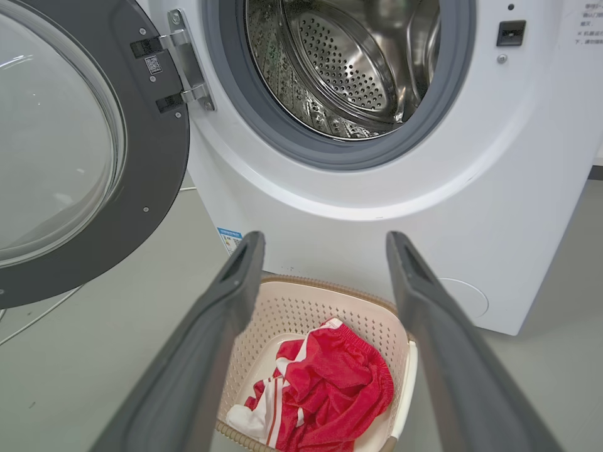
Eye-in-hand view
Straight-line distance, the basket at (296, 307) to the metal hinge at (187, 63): 43.1 cm.
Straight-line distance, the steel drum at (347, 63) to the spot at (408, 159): 43.1 cm.
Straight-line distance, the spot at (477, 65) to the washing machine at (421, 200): 17.8 cm.
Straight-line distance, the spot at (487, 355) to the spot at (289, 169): 47.1 cm.
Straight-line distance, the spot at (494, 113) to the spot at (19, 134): 53.9 cm.
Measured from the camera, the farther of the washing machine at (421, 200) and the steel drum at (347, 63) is the steel drum.
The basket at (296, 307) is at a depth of 57.1 cm.
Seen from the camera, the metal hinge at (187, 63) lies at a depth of 45.8 cm.
